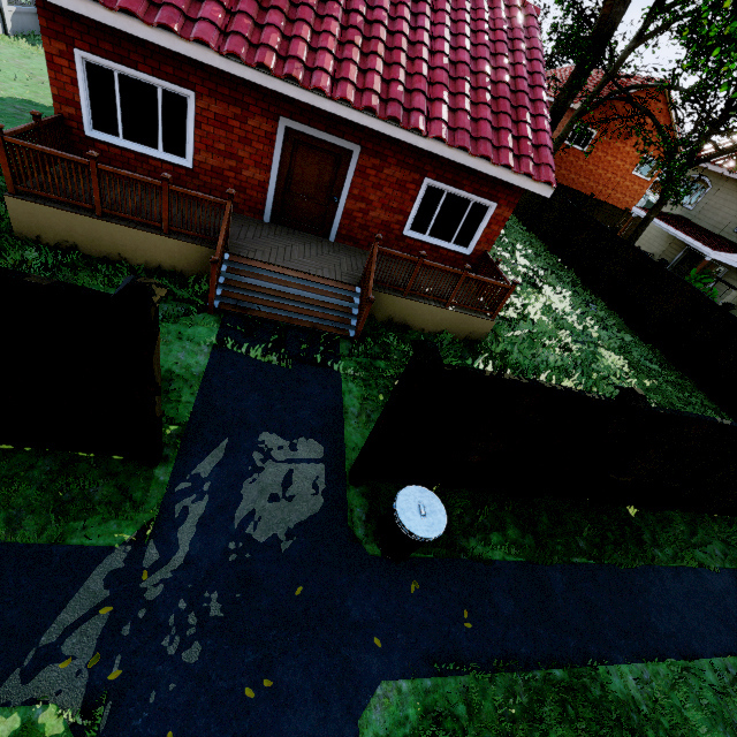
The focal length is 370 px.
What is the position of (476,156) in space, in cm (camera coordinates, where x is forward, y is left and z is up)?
(783, -229, 451)

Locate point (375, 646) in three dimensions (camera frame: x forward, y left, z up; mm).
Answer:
(4043, -82, -3051)

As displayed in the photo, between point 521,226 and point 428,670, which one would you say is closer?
point 428,670

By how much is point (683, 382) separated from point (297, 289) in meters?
12.8

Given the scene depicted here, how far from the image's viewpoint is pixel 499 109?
8.45m

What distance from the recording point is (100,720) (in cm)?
303

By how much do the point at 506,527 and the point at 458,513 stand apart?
2.89 ft

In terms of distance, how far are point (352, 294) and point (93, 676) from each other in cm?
677

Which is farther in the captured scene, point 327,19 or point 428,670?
point 327,19

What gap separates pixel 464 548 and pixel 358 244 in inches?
291

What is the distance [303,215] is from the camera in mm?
8992

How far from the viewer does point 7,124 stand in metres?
9.88

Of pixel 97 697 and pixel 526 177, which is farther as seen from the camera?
pixel 526 177

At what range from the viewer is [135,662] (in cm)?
333

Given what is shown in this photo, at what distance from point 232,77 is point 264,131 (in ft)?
3.28

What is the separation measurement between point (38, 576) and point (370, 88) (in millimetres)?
8882

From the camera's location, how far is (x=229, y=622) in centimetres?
377

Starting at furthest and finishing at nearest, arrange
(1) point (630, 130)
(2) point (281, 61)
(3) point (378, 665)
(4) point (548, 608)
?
1. (1) point (630, 130)
2. (2) point (281, 61)
3. (4) point (548, 608)
4. (3) point (378, 665)

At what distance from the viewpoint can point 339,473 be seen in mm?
5422

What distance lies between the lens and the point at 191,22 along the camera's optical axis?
20.7 ft

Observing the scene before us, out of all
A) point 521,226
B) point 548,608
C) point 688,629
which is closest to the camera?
point 548,608

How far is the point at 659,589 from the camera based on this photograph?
19.4 feet

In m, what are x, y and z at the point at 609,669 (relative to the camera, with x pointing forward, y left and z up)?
(4.71, -3.09, -3.85)
